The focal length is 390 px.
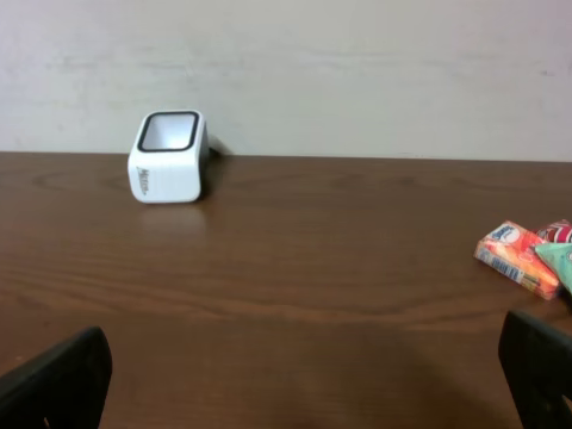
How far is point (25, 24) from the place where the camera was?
0.555 m

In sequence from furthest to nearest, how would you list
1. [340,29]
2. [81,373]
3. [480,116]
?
[480,116] → [340,29] → [81,373]

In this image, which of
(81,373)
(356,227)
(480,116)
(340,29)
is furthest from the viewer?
(480,116)

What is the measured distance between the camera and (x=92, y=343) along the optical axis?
85 mm

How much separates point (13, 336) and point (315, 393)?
24.8 cm

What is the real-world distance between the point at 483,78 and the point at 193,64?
401 millimetres

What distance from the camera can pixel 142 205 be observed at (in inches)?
19.42

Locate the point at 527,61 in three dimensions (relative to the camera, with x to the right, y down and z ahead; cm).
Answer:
(31.8, -20.2, 49.6)

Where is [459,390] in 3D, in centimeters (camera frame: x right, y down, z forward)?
(11.9, 12.0, 26.0)

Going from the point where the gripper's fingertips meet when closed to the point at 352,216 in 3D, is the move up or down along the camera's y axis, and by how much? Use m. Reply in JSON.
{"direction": "up", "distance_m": 0.032}

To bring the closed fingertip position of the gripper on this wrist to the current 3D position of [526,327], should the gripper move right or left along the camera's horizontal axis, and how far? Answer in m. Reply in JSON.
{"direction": "right", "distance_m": 0.050}

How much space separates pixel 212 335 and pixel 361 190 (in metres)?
0.283

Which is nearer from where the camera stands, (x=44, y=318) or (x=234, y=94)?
(x=44, y=318)

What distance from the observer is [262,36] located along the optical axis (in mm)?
520

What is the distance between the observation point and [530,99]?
0.520 metres

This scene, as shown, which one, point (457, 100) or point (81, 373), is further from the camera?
point (457, 100)

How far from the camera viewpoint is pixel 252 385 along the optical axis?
0.887ft

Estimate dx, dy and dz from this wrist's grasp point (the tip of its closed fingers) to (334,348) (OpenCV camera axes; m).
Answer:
(0.035, 0.068, 0.199)

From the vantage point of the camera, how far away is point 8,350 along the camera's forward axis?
1.003 ft

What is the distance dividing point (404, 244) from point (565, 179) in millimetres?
293

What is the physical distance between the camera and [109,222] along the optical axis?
0.463 metres

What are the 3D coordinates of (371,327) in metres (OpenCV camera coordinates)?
(0.069, 0.091, 0.311)

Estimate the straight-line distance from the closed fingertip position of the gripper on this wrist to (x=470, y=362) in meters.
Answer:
0.238

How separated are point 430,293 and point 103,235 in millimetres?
351

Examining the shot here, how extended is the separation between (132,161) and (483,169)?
1.555 ft

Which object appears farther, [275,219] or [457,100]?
[457,100]

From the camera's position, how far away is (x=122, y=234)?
17.28 inches
